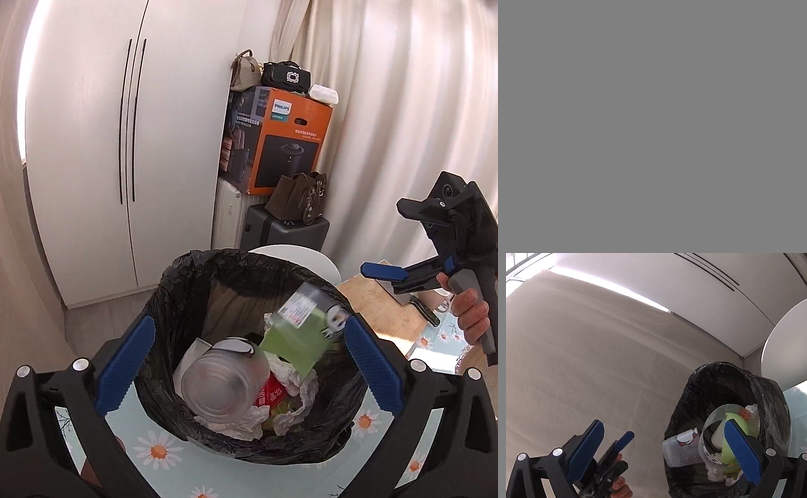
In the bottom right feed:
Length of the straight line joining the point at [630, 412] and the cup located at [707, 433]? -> My estimate is 45.4 cm.
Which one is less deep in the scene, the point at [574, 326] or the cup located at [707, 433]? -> the cup located at [707, 433]
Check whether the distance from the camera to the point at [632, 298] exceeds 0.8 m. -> Yep.
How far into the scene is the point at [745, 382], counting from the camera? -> The point at [745, 382] sits about 22.8 cm away.
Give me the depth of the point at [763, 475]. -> It's about 4.5 cm away.
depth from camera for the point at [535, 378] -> Roughly 57.4 cm.
